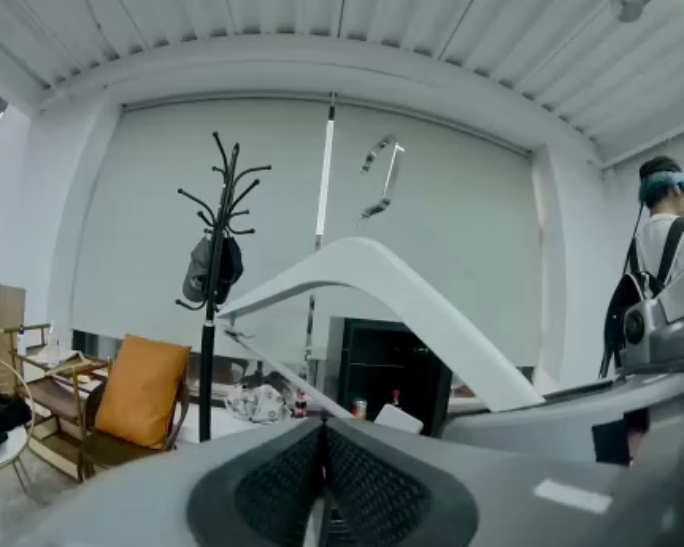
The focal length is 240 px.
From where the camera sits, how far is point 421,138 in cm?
169.0

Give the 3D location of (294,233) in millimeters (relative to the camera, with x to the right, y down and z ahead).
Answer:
(-283, -242, 1422)

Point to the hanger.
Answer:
[402, 298]

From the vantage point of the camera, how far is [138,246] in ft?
4.190

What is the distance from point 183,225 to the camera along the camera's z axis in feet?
4.411

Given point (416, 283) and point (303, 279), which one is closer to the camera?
point (416, 283)

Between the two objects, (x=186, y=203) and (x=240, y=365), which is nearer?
(x=186, y=203)

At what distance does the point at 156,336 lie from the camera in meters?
1.201

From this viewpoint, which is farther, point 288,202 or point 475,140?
point 475,140

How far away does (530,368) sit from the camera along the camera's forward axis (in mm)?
1539

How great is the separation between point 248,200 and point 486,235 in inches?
64.92

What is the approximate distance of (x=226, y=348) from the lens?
124.5cm

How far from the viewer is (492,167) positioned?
1.765 metres

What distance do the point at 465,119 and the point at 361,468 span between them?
2.336 m

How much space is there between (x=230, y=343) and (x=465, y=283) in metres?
1.544

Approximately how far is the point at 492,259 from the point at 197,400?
2.257 meters

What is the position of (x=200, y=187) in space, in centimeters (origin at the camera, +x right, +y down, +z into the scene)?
(-91.2, -58.6, 140.1)

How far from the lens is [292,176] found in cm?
148.5
